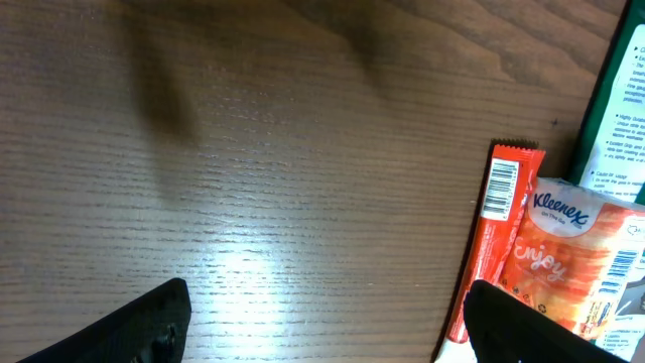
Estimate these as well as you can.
How far is the orange Kleenex packet from the end of the gripper fingers in inches? A rough figure will do. -> 6 inches.
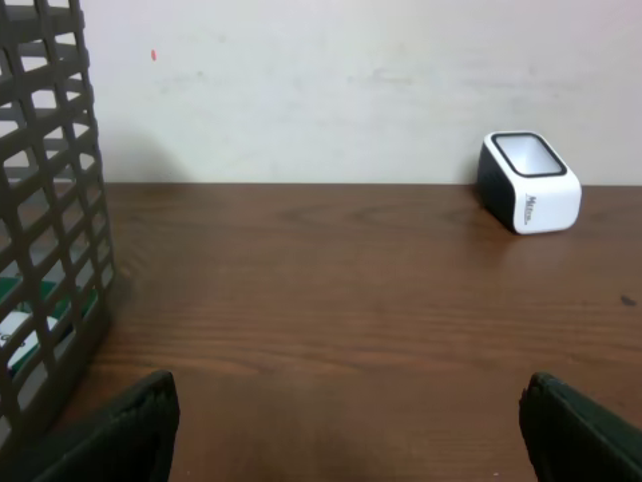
How far is the grey basket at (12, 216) from the end of the gripper fingers in inches? A rough figure will do. -> 8 inches.
